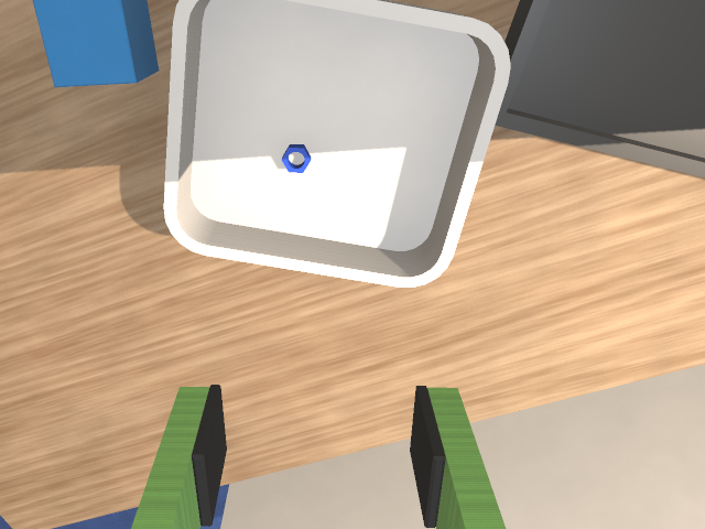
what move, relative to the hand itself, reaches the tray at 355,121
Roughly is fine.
right 18 millimetres; up 15 millimetres; forward 197 millimetres
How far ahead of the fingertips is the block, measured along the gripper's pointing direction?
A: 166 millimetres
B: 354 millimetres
A
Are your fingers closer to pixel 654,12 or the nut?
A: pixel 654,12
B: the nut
B
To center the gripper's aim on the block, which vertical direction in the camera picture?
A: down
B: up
B
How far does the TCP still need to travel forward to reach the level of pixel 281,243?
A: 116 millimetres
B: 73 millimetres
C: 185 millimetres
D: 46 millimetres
C
